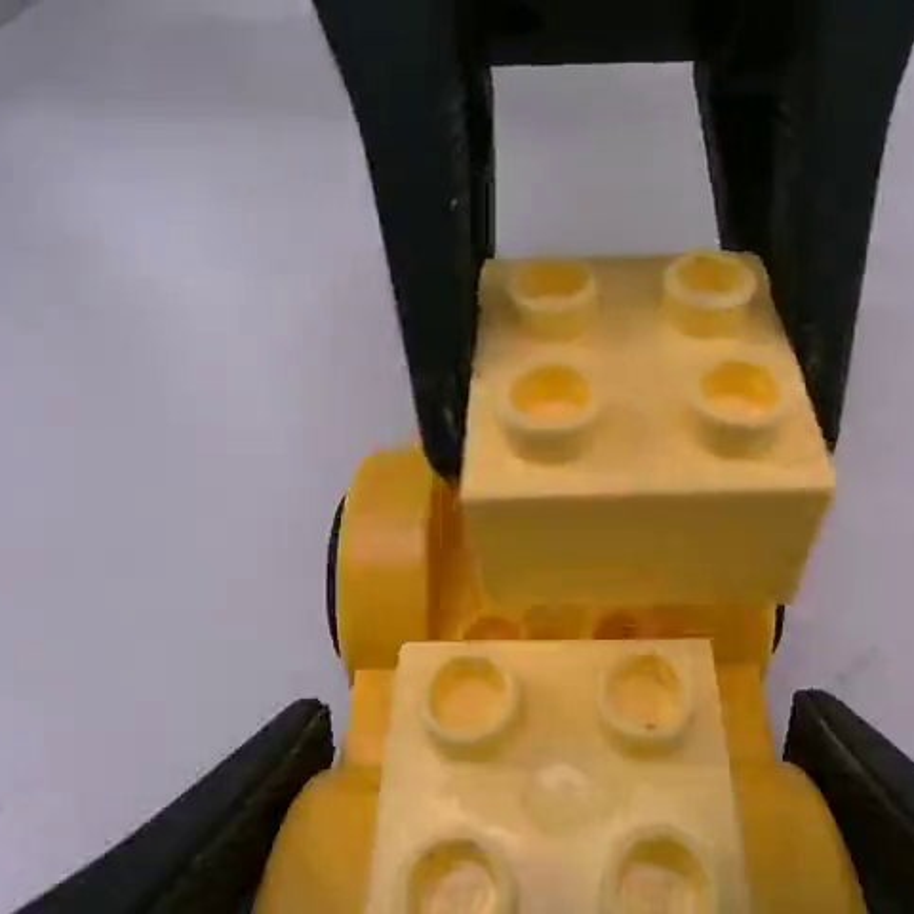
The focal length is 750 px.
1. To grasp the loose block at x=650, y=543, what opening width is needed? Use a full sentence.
The true width of the loose block at x=650, y=543 is 3.2 centimetres.
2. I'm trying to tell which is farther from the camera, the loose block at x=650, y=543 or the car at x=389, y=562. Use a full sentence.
Ranking the loose block at x=650, y=543 and the car at x=389, y=562 by depth, the farther comes out as the car.
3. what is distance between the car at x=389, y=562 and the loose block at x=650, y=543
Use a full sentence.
The distance of the car at x=389, y=562 from the loose block at x=650, y=543 is about 3.6 centimetres.
